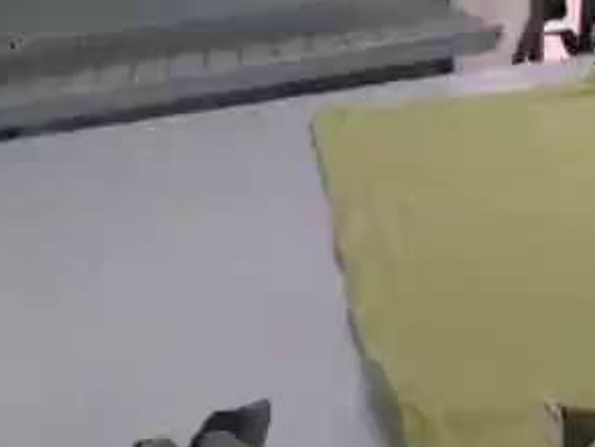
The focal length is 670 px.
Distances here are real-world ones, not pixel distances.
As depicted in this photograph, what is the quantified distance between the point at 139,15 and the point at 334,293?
1119mm

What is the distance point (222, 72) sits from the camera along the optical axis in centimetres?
104.0

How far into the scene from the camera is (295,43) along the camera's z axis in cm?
111.6

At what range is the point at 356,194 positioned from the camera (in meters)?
0.433

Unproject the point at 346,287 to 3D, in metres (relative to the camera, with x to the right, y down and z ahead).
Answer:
(0.026, 0.033, 0.345)

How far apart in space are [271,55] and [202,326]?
31.48 inches

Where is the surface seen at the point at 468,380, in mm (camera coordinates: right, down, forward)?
(70, 64, 267)

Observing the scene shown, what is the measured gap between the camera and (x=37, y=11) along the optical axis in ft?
4.271

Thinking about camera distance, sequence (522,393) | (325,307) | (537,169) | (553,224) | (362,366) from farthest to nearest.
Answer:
(537,169)
(553,224)
(325,307)
(362,366)
(522,393)

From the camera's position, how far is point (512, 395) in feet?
0.838

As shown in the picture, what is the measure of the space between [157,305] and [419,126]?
0.872 feet

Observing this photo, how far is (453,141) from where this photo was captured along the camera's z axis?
19.36 inches

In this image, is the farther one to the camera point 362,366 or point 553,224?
point 553,224

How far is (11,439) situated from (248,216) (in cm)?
19.6

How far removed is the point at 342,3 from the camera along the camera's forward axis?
4.385 feet

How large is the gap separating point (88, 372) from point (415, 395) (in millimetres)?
153

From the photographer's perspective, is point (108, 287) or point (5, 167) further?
point (5, 167)

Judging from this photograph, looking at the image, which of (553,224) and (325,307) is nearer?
(325,307)

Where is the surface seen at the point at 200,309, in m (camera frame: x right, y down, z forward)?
(-0.049, 0.044, 0.349)

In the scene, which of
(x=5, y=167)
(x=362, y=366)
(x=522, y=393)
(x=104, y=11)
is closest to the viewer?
(x=522, y=393)

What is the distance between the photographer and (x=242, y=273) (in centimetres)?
37.4

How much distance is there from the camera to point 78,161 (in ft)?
1.873

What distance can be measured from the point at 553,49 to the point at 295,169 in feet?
3.619
